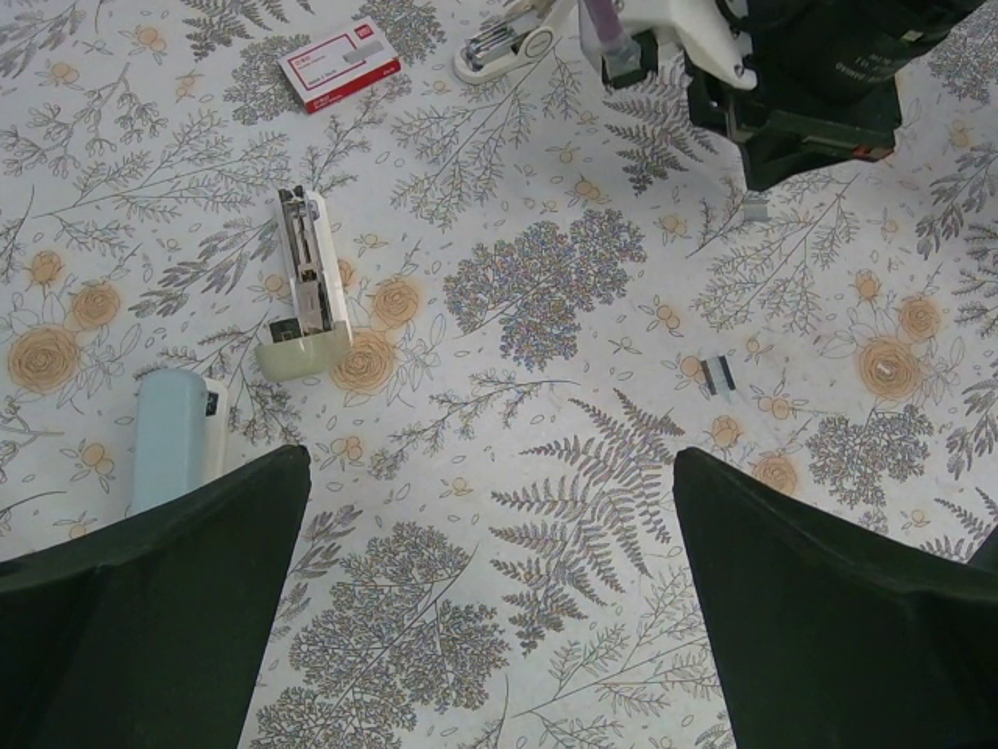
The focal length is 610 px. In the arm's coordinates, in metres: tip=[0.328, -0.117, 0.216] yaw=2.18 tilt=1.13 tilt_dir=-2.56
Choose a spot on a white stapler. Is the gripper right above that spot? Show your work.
White stapler: pixel (314, 339)
Going straight down, the gripper lands at: (470, 505)
Gap right in the image ~ -0.079 m
Gap up in the image ~ 0.077 m
Image right, in the arm's axes = (cos(yaw), sin(yaw)) = (cos(2.18), sin(2.18)) = (-0.572, 0.820)
Image up, in the arm's axes = (-sin(yaw), cos(yaw)) = (-0.820, -0.572)
Move = gap right * image right + gap up * image up = -0.079 * (-0.572, 0.820) + 0.077 * (-0.820, -0.572) = (-0.018, -0.109) m
New position = tip + move = (0.328, -0.117) + (-0.018, -0.109) = (0.310, -0.226) m
Length of the move = sqrt((-0.018)**2 + (-0.109)**2) = 0.110 m
Lined up (within 0.02 m)? 0.110 >= 0.02, so no
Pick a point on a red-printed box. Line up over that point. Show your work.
Red-printed box: pixel (348, 61)
Going straight down, the gripper lands at: (470, 505)
Gap right in the image ~ -0.082 m
Gap up in the image ~ 0.276 m
Image right, in the arm's axes = (cos(yaw), sin(yaw)) = (cos(2.18), sin(2.18)) = (-0.572, 0.820)
Image up, in the arm's axes = (-sin(yaw), cos(yaw)) = (-0.820, -0.572)
Move = gap right * image right + gap up * image up = -0.082 * (-0.572, 0.820) + 0.276 * (-0.820, -0.572) = (-0.179, -0.225) m
New position = tip + move = (0.328, -0.117) + (-0.179, -0.225) = (0.149, -0.342) m
Length of the move = sqrt((-0.179)**2 + (-0.225)**2) = 0.288 m
Lined up before the move (within 0.02 m)? 0.288 >= 0.02, so no
